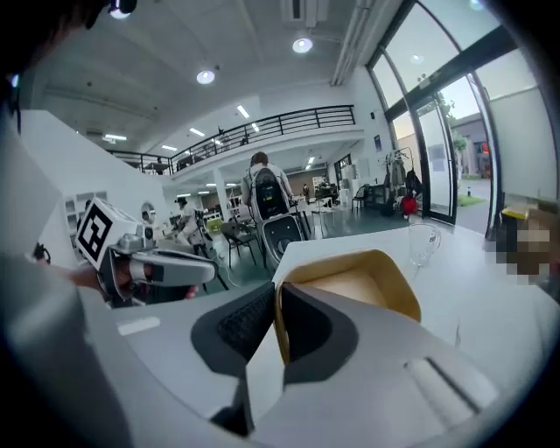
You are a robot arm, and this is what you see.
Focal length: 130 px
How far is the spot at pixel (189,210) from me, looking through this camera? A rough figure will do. around 9 ft
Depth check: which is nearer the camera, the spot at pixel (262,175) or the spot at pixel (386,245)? the spot at pixel (386,245)
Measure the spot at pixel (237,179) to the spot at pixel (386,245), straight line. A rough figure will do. around 18 ft
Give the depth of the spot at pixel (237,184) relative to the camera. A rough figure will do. around 17 ft
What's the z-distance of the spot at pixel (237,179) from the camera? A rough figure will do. around 17 ft
